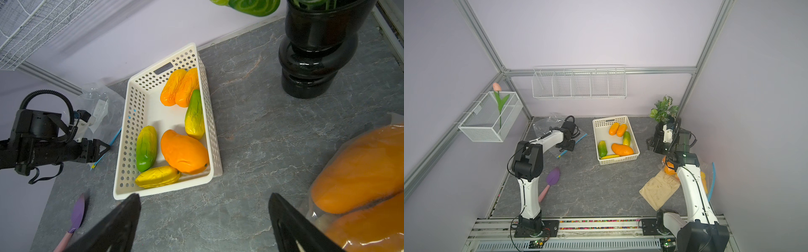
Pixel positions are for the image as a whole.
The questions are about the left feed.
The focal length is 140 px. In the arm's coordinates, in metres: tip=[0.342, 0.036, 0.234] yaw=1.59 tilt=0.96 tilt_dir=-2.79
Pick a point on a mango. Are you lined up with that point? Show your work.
Mango: pixel (185, 152)
Going straight down, the gripper lands at: (251, 195)
Gap right in the image ≈ -0.117 m
Gap up in the image ≈ 0.077 m
Image right, in the arm's axes = (cos(yaw), sin(yaw)) = (cos(1.59), sin(1.59)) = (-0.019, 1.000)
Image up, in the arm's axes = (-sin(yaw), cos(yaw)) = (-1.000, -0.019)
Move = gap right · image right + gap up · image up = -0.117 · (-0.019, 1.000) + 0.077 · (-1.000, -0.019) = (-0.075, -0.118) m
Goal = tip + move = (0.342, 0.036) + (-0.075, -0.118) = (0.267, -0.082) m
Length of the move = √((-0.075)² + (-0.118)²) = 0.140 m
Lined up (within 0.02 m)? 0.140 ≥ 0.02, so no
